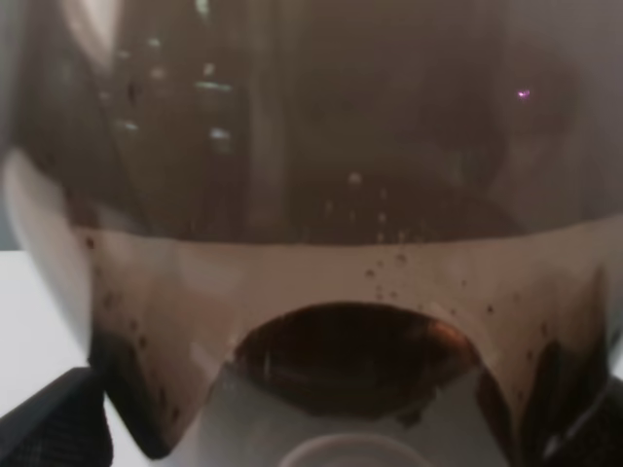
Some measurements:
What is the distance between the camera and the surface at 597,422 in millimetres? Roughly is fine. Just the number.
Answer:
99
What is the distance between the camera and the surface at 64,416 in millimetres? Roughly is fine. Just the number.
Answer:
100
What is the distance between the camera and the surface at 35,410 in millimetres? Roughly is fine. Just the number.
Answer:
99
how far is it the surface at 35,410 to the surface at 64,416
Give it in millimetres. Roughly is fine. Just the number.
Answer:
5
